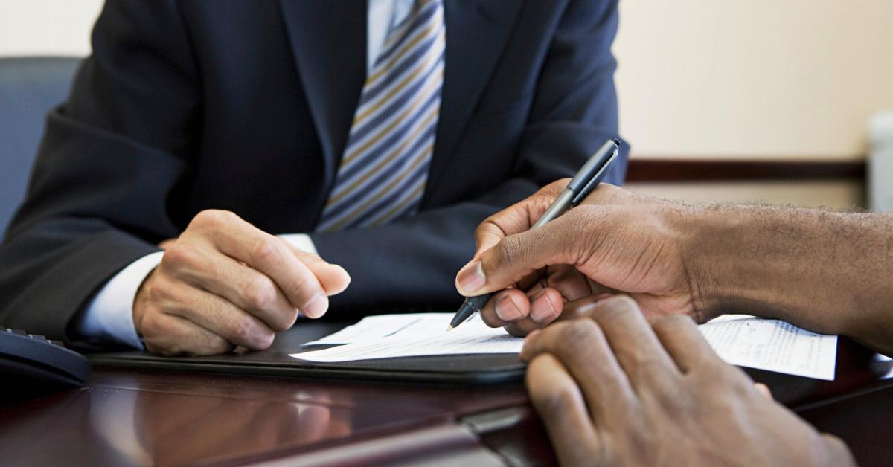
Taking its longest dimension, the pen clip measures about 4 centimeters.
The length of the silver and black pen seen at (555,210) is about 14 centimeters.
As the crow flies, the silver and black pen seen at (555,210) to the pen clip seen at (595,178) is 3 centimeters.
